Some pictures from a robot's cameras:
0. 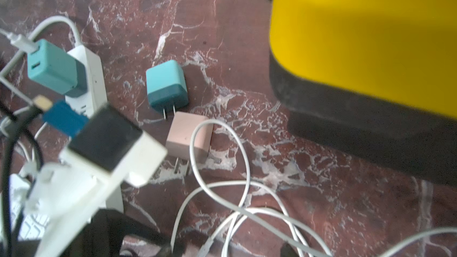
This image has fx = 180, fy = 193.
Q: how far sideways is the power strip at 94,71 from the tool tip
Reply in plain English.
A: The left/right displacement of the power strip at 94,71 relative to the tool tip is 18.0 centimetres left.
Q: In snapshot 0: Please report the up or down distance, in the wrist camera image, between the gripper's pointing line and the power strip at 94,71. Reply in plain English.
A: Seen from the wrist camera, the power strip at 94,71 sits off the gripper axis vertically, at 6.6 centimetres up.
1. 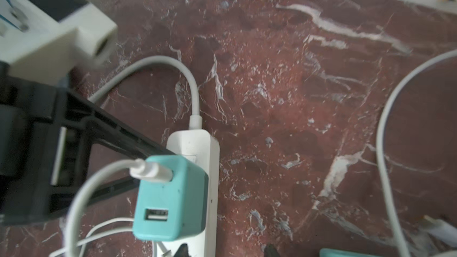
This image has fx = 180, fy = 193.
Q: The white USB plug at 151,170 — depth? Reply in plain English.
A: By my estimate, the white USB plug at 151,170 is 8.0 centimetres from the camera.
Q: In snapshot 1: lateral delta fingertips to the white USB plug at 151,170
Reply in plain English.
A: The arm's lateral step to align the jaws with the white USB plug at 151,170 is 3.3 centimetres left.
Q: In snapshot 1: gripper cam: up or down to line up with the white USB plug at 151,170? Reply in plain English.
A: Judging by the wrist camera, the tool tip reaches alignment with the white USB plug at 151,170 by moving up.
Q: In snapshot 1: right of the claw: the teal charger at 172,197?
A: No
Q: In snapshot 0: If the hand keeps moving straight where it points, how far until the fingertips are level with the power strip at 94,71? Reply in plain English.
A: Projected onto the approach axis, the distance from the fingertips to the power strip at 94,71 comes to 20.1 centimetres.
